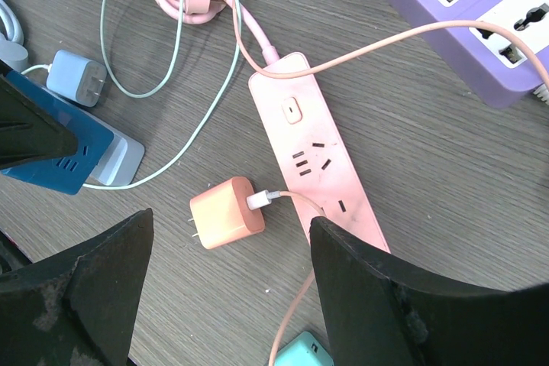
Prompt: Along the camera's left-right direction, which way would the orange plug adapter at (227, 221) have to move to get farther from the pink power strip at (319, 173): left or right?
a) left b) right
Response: a

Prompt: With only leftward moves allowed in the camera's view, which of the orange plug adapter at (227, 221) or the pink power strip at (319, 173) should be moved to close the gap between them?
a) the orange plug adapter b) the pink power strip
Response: b

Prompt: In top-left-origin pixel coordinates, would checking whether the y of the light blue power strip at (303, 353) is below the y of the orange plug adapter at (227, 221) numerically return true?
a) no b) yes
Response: a

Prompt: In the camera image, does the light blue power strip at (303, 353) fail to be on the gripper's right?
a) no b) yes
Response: a

